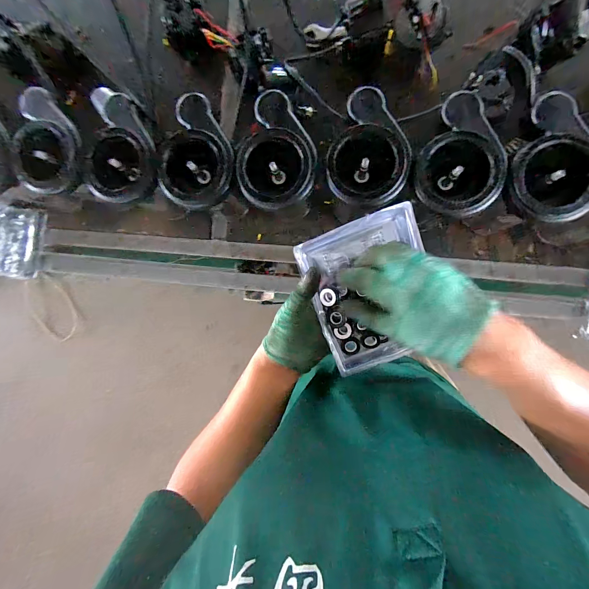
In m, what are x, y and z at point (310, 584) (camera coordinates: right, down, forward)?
(0.009, 0.166, 0.165)

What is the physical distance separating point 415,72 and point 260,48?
298 mm

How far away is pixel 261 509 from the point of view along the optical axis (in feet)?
0.706

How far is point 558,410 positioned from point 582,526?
4.14 inches

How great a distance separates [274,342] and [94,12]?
813 millimetres

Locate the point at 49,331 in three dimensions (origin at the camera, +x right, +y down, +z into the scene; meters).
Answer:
(-1.386, 0.207, 1.623)

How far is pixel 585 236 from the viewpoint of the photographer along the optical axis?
1.721 feet

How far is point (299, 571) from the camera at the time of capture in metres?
0.172

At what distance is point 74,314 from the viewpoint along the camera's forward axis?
161.7 cm

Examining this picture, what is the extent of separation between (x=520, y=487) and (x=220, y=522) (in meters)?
0.225

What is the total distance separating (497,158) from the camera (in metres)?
0.384

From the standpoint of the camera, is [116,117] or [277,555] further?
[116,117]

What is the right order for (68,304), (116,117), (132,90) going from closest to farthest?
(116,117)
(132,90)
(68,304)

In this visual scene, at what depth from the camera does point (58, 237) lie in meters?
0.714

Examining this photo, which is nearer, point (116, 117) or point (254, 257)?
point (116, 117)

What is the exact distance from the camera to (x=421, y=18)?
509mm

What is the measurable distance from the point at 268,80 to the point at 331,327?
0.461 m

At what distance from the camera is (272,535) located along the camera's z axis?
0.643 ft

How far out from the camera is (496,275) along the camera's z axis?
54.4 cm

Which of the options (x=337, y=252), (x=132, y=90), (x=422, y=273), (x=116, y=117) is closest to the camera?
(x=422, y=273)

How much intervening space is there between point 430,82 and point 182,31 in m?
0.511

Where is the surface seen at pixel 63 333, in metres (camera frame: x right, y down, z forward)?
(-1.349, 0.227, 1.680)
